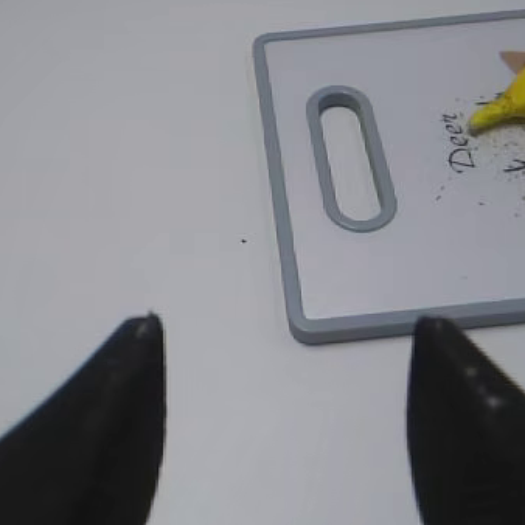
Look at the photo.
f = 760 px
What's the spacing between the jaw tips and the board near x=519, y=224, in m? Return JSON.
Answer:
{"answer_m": 0.31}
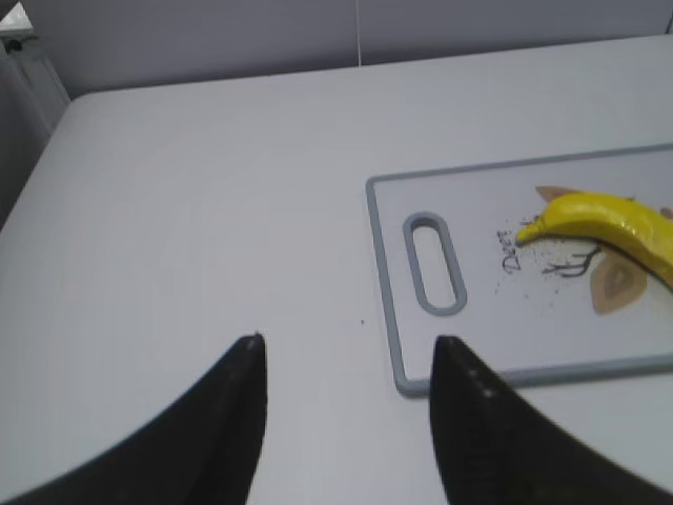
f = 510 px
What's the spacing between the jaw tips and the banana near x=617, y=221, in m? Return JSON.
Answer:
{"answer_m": 0.37}
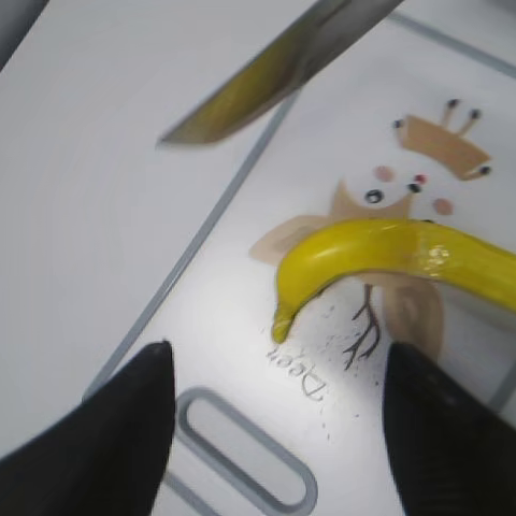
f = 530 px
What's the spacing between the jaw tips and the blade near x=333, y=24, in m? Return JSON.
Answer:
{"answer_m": 0.33}
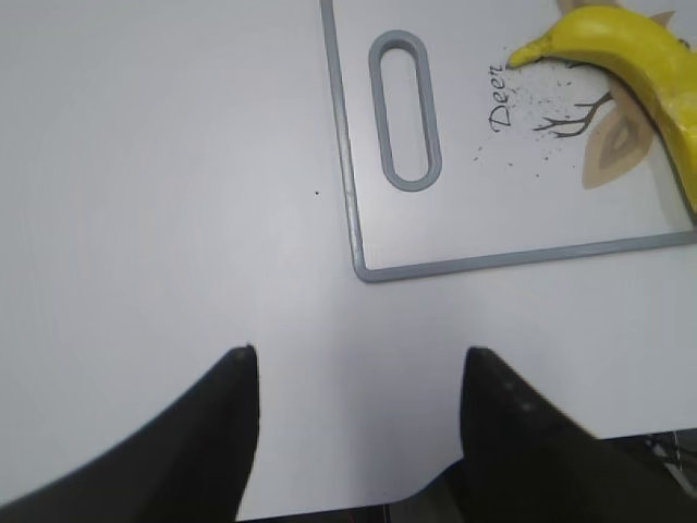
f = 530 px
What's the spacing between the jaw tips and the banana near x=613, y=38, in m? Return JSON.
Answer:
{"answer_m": 0.31}
